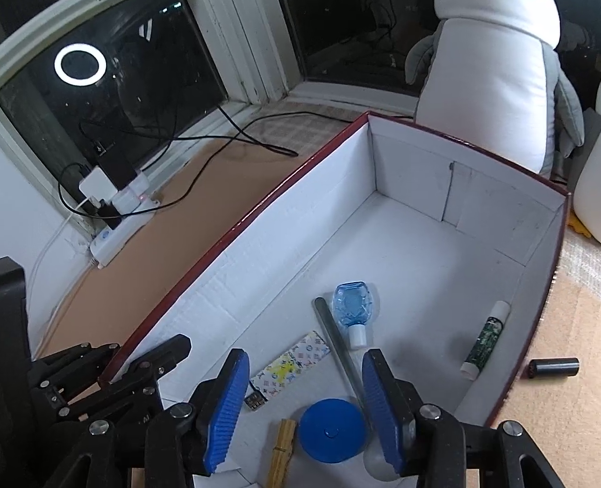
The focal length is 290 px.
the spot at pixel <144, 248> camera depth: 14 inches
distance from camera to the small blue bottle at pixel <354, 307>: 9 inches
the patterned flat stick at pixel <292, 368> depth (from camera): 8 inches
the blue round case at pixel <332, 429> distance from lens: 7 inches
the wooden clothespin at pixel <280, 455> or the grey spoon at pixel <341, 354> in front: the wooden clothespin
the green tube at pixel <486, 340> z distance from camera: 7 inches
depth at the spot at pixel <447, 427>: 2 inches
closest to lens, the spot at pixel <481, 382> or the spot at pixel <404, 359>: the spot at pixel <481, 382>
